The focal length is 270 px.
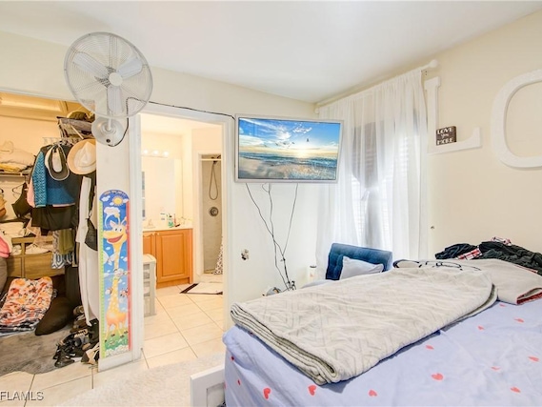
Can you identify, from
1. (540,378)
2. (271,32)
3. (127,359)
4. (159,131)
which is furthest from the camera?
(159,131)

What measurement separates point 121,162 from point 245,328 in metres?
1.83

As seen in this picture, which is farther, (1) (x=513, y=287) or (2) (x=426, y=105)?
(2) (x=426, y=105)

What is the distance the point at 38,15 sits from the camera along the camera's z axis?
5.80ft

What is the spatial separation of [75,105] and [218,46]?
6.41 feet

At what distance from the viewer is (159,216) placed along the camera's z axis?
4.57m

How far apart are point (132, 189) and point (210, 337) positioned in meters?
1.56

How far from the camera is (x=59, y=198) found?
247cm

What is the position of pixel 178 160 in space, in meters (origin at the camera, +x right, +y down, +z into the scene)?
(-1.58, -0.74, 4.78)

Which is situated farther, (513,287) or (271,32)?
(271,32)

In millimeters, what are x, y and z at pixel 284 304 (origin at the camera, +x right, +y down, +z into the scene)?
(57, 424, 1145)

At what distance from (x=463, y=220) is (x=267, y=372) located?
1926 millimetres

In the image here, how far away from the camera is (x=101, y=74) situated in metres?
1.76

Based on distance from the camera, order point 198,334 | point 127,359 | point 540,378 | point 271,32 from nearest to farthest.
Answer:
point 540,378, point 271,32, point 127,359, point 198,334

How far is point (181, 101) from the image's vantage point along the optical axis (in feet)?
8.36

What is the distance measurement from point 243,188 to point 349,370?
233 centimetres

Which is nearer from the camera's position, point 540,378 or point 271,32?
point 540,378

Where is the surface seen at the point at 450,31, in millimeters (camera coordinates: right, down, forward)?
(1258, -1202, 1868)

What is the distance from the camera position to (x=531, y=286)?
125 cm

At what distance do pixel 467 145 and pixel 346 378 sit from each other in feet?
6.49

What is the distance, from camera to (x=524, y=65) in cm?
169

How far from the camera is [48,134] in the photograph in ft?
11.4

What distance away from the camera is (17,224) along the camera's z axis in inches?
128
